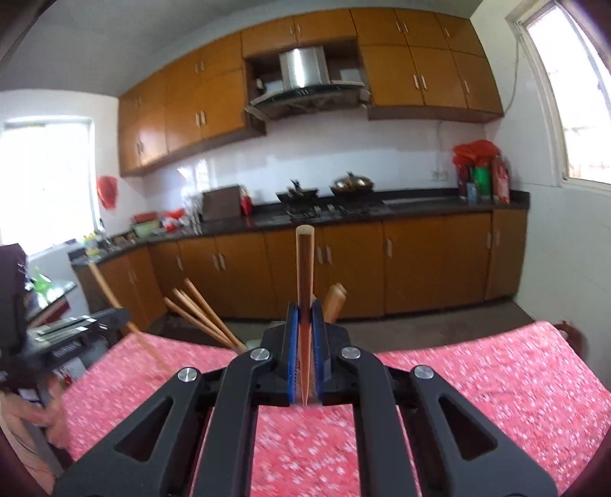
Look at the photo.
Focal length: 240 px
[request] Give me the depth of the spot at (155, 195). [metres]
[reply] 2.301 m.
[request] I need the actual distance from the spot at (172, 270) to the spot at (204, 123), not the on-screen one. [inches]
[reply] 49.2 in.
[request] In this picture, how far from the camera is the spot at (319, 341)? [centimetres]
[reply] 8.6 cm.
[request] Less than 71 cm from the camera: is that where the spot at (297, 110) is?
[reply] No.
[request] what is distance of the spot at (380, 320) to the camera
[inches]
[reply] 62.6 in.
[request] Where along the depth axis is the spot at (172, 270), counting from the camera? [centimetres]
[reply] 178.2 cm.
